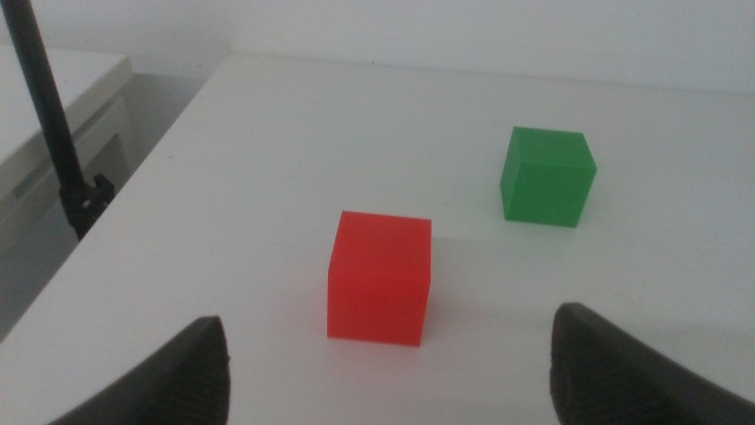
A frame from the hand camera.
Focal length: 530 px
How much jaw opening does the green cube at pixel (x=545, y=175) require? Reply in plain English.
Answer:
Close to 0.062 m.
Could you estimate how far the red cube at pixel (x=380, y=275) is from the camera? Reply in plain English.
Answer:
Roughly 0.258 m.
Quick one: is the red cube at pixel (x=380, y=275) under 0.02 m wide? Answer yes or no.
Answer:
No.
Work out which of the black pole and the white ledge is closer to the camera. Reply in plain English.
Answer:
The black pole is the nearer one.
